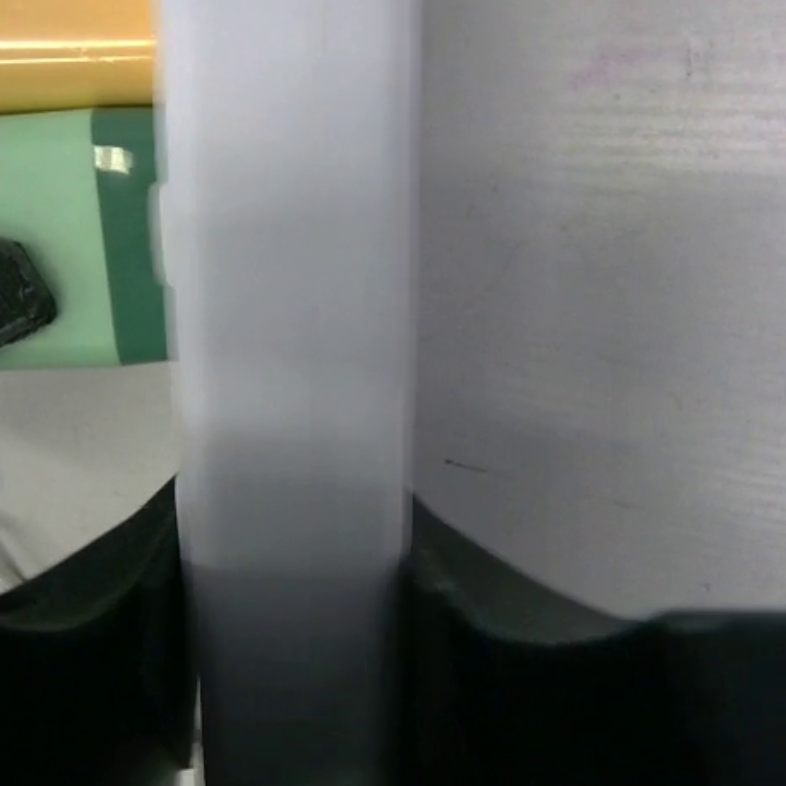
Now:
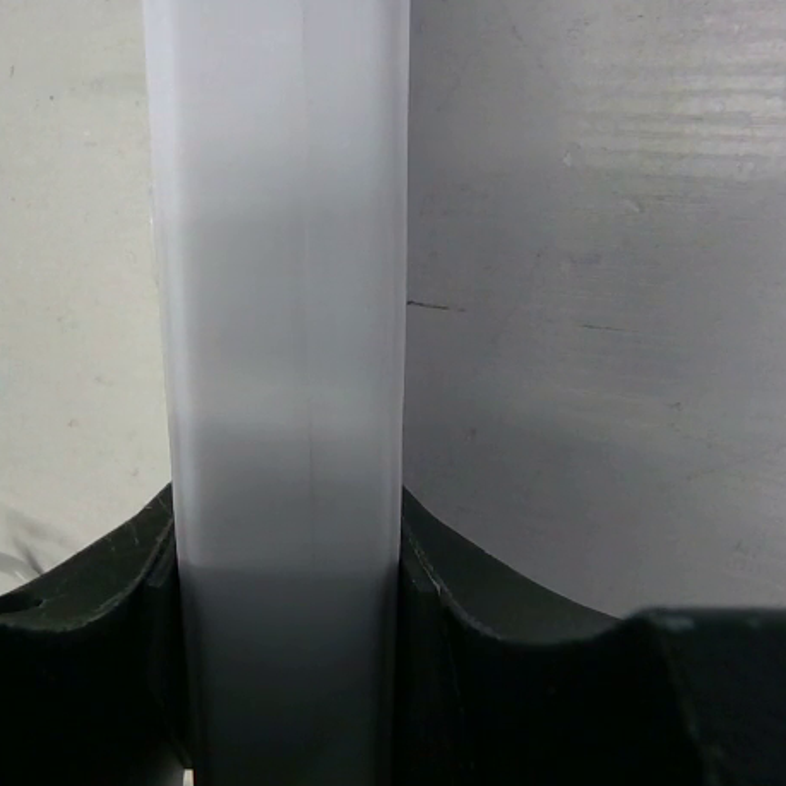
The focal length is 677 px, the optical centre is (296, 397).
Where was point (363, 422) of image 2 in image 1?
moved
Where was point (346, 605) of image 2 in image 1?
moved
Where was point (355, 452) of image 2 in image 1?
moved
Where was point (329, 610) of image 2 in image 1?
moved
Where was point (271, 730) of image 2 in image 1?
moved
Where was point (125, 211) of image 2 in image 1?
hidden
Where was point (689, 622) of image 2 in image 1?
on the gripper
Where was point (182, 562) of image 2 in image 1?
on the gripper
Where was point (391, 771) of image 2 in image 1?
on the gripper
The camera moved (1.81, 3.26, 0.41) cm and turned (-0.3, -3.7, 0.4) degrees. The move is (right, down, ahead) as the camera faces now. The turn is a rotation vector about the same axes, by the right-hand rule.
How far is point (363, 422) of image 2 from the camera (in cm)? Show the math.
Match in image 1: it moved, so can't triangulate
Depth ≈ 8.1 cm
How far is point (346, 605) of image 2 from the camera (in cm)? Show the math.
Match in image 1: it moved, so can't triangulate
Depth ≈ 8.6 cm
